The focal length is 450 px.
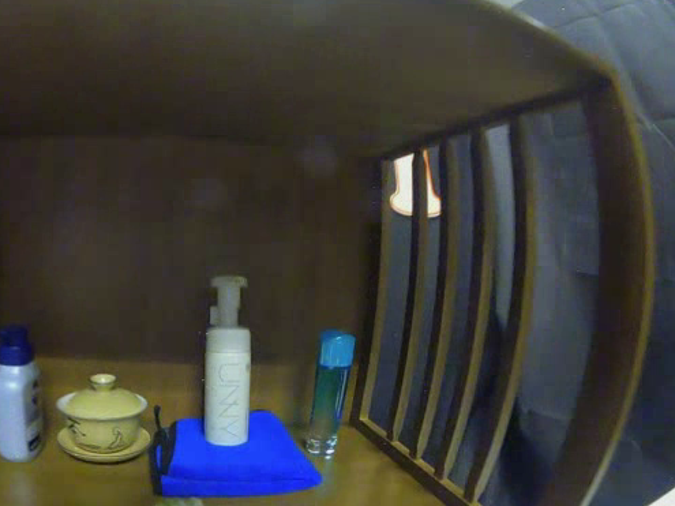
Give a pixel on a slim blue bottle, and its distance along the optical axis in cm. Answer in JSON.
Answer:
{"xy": [330, 389], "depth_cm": 41.6}

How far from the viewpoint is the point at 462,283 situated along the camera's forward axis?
40.8 centimetres

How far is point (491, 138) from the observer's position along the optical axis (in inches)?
14.66

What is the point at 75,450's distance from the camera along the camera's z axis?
0.293 meters

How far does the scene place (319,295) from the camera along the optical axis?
1.700 feet

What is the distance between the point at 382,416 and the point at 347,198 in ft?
0.950

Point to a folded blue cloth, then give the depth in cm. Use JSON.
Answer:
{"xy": [237, 464], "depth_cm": 31.8}

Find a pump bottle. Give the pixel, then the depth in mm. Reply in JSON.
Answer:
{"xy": [227, 368], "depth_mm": 378}

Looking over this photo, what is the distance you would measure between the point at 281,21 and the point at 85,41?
0.405 feet

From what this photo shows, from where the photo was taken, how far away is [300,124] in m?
0.430

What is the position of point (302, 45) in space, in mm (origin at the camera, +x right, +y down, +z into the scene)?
(-9, -159, 271)

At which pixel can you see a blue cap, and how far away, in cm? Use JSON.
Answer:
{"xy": [15, 345], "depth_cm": 27.9}

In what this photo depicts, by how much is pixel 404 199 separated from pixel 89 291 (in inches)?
14.36

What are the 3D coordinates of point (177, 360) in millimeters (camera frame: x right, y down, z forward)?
(-170, 133, 445)

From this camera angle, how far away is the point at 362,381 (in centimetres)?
52.4

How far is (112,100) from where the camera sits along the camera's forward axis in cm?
33.5

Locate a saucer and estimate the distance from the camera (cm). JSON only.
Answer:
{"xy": [116, 457], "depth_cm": 30.2}

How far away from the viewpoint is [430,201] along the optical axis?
1.517 feet

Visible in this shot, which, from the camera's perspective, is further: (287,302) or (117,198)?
(287,302)

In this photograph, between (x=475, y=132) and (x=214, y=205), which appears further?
(x=214, y=205)

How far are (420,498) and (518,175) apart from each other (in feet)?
1.006

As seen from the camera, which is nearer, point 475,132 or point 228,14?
point 228,14
